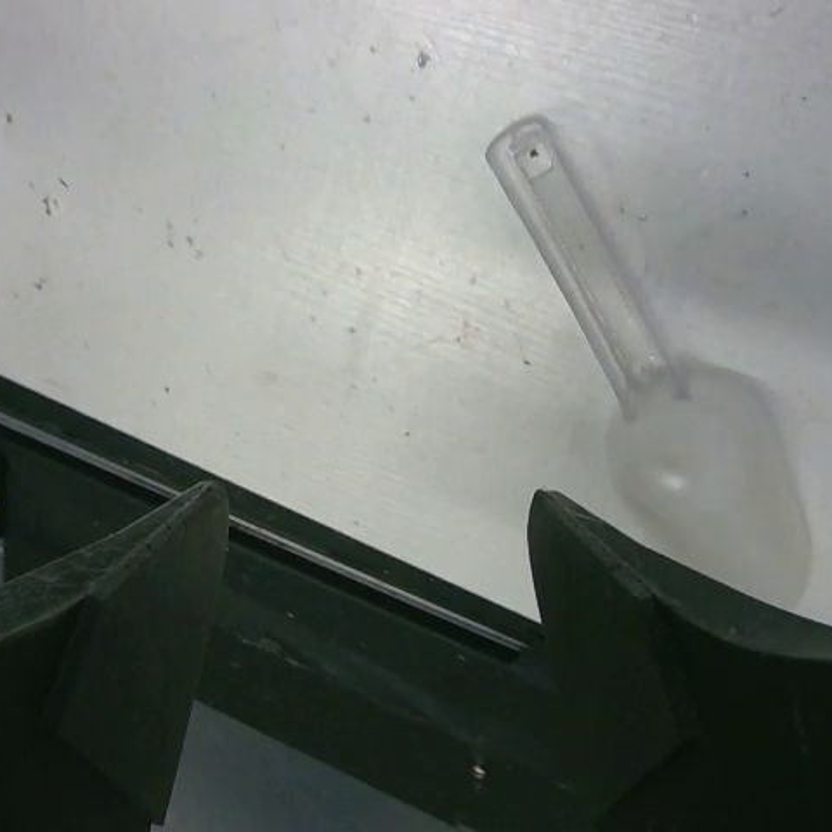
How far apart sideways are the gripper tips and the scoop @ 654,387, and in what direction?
11.0 cm right or so.
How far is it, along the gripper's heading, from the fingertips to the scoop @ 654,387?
Still 10.5 cm.
